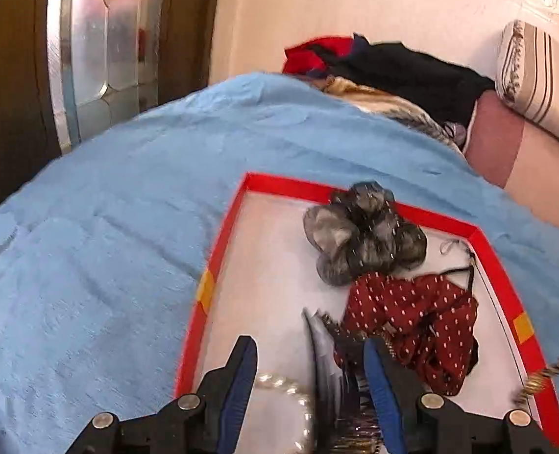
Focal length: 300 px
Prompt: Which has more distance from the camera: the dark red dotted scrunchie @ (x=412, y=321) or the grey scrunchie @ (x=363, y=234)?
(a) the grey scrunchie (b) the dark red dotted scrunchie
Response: a

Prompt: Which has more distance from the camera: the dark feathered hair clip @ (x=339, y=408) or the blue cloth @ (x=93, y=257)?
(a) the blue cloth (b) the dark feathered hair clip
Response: a

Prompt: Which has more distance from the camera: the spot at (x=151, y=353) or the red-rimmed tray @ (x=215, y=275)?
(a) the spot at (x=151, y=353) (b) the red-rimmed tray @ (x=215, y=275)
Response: b

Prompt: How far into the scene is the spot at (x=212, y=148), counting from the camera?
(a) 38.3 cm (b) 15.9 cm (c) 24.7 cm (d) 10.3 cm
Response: a

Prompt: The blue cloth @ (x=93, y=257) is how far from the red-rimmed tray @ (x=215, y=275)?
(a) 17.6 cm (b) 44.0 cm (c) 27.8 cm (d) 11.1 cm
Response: d

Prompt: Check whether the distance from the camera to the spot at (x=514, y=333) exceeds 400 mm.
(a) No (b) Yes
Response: a

